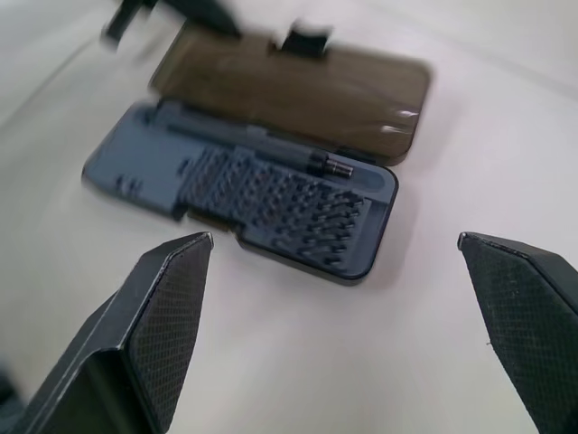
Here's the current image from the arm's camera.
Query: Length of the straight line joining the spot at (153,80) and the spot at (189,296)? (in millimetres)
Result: About 258 millimeters.
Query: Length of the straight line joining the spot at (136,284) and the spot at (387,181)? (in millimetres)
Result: About 182 millimeters.
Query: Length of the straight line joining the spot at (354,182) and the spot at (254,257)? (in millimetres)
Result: About 79 millimeters.
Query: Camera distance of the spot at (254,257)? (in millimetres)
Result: Around 222 millimeters.
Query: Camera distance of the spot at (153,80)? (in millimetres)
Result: Estimated at 290 millimeters.
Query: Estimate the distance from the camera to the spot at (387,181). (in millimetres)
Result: 220 millimeters, roughly.
